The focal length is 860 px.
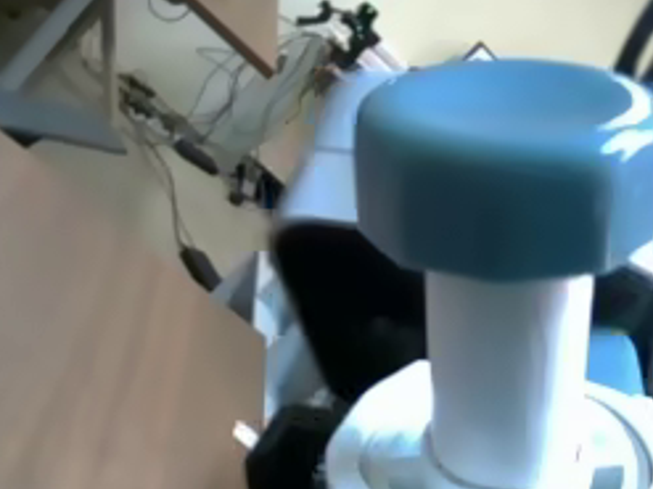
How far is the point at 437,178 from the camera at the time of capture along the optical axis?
6.5cm

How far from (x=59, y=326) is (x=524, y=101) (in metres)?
0.651

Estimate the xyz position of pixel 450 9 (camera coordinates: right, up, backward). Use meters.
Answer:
(0.525, 0.973, -3.595)

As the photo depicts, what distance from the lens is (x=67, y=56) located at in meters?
2.886

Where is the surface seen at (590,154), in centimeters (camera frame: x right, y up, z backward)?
(2.0, 0.7, -6.3)

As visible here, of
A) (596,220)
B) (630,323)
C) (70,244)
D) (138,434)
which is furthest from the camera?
(70,244)

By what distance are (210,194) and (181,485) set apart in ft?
7.929

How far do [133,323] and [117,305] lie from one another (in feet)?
0.069

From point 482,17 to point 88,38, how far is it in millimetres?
1552

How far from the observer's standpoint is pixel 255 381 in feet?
2.769

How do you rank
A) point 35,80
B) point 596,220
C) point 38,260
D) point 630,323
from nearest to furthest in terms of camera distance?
point 596,220
point 630,323
point 38,260
point 35,80

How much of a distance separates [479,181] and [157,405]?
2.176ft

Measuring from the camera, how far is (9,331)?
63.1 centimetres

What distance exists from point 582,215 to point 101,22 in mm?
3038

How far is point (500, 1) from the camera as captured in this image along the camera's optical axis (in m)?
3.609

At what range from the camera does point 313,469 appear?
15.7 cm

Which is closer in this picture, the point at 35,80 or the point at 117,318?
the point at 117,318

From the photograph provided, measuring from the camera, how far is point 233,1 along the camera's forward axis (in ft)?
7.283

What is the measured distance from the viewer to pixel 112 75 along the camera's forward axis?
9.471 ft

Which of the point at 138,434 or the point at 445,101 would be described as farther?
the point at 138,434

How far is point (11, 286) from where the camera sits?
0.674 meters

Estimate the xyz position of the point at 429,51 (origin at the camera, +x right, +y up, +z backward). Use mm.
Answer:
(444, 808, -3645)

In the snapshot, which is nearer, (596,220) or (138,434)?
(596,220)
